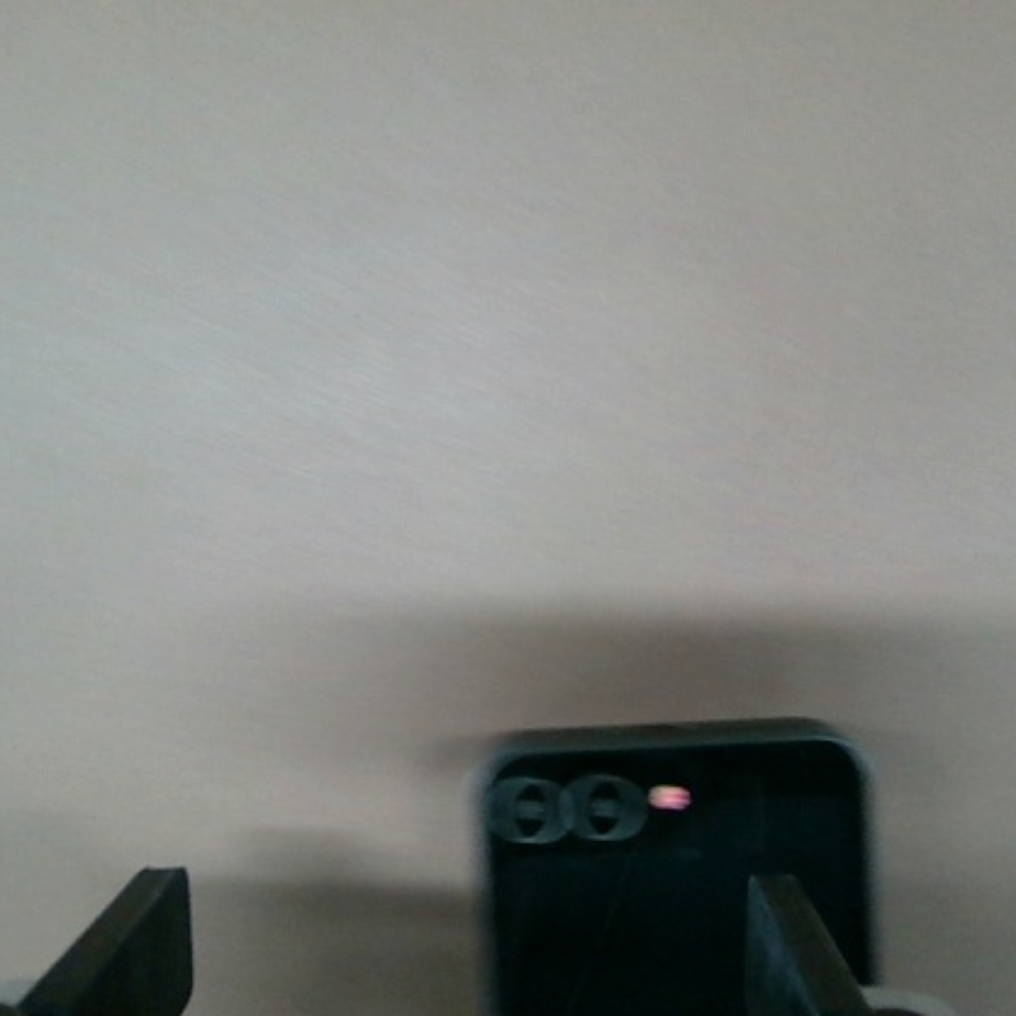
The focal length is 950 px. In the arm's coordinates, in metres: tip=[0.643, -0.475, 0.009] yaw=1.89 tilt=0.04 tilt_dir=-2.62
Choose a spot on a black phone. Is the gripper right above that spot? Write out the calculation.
Black phone: pixel (629, 836)
Where the gripper would land: (472, 893)
Offset right in the picture ≈ 0.027 m
Offset up in the picture ≈ 0.011 m
Picture right, in the arm's axes = (cos(yaw), sin(yaw)) = (cos(1.89), sin(1.89)) = (-0.314, 0.949)
Picture up, in the arm's axes = (-sin(yaw), cos(yaw)) = (-0.949, -0.314)
Move = offset right × picture right + offset up × picture up = 0.027 × (-0.314, 0.949) + 0.011 × (-0.949, -0.314) = (-0.019, 0.022) m
Target = tip + move = (0.643, -0.475) + (-0.019, 0.022) = (0.624, -0.453) m
Length of the move = √((-0.019)² + 0.022²) = 0.029 m
Lined up (within 0.02 m)? 0.029 ≥ 0.02, so no
